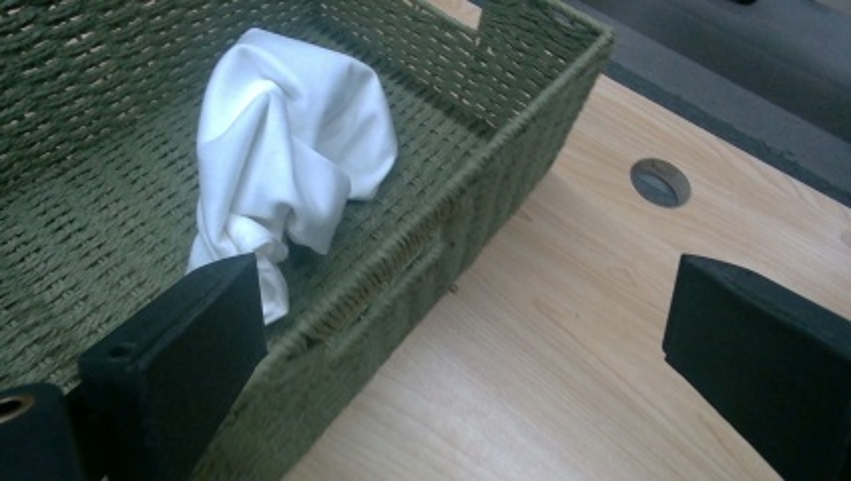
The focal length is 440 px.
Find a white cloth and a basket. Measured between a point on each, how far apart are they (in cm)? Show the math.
White cloth: at (273, 83), depth ≈ 24.0 cm
Basket: at (107, 61), depth ≈ 27.8 cm
Difference in the image plane ≈ 12.4 cm
Depth difference = 27.8 - 24.0 = 3.8 cm
Straight-line distance = √(difference in the image plane² + depth difference²) = √(12.4² + 3.8²) = 13.0 cm
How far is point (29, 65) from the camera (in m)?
0.248
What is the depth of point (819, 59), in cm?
148.4
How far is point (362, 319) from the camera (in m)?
0.195
